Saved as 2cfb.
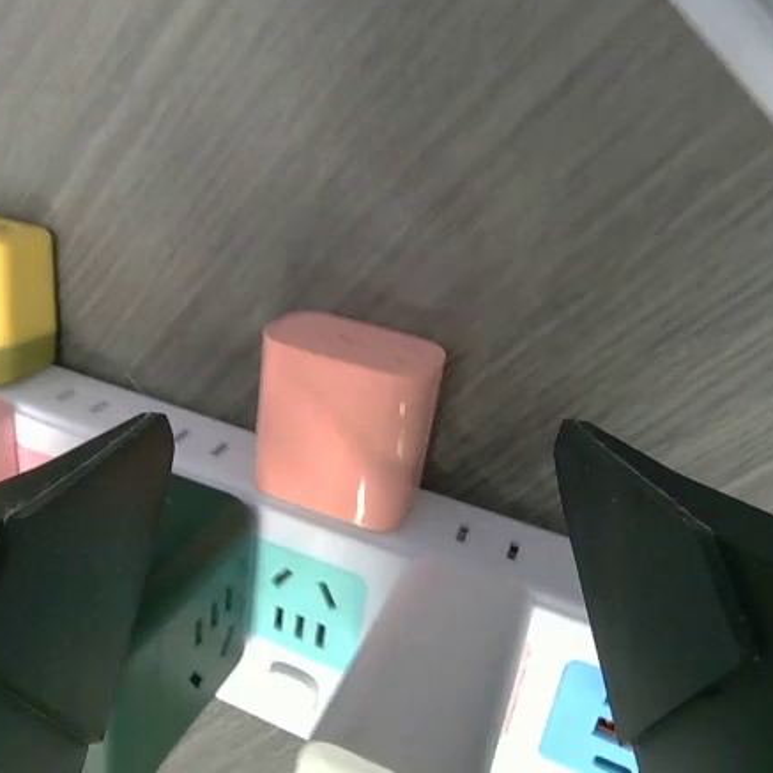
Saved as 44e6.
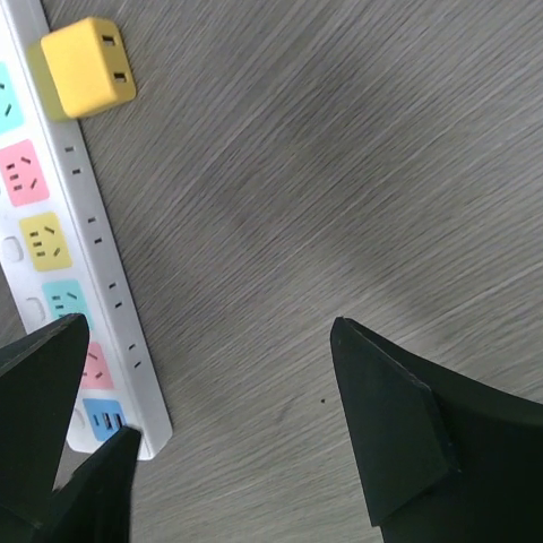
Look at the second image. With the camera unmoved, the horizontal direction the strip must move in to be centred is right.
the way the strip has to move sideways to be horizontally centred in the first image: left.
